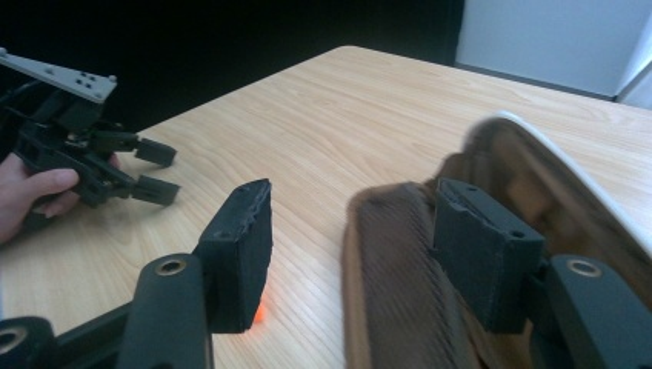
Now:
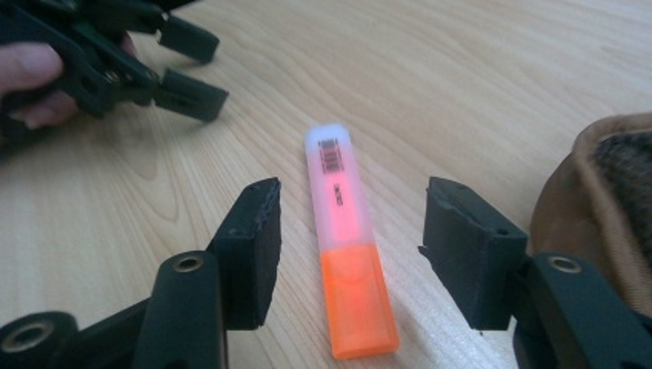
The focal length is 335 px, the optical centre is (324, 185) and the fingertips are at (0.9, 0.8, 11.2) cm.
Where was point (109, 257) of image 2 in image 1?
[99, 293]
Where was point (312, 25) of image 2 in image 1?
[242, 136]
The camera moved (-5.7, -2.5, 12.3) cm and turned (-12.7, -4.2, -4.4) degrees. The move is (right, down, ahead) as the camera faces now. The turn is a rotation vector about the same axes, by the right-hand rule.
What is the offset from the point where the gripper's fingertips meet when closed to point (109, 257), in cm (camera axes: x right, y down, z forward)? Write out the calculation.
In image 1: (99, 293)
Lens distortion: small
With the camera's turn undone = (99, 293) rotated by (12.7, 4.2, 4.4) degrees = (136, 197)
Disparity in y = 197 - 257 = -60 px
Pixels from centre = 197 - 185 = 12 px
Depth = (focal length × move down - pixels from centre × move ahead) / disparity = (335 × (-2.5) - 12 × 12.3) / (-60) = (-837.5 - 147.6) / (-60) = -985.1 / (-60) = 16.4 cm
Right of the camera = (x - centre x) × depth / focal length = (109 - 324) × 16.4 / 335 = -10.5 cm
Down from the camera = (y - centre y) × depth / focal length = (257 - 185) × 16.4 / 335 = 3.5 cm
Offset = (right, down, depth) - fingertips = (-10.5, 3.5, 16.4) - (0.9, 0.8, 11.2) = (-11.4, 2.7, 5.2) cm
Would closing now pinch that exact spot? no
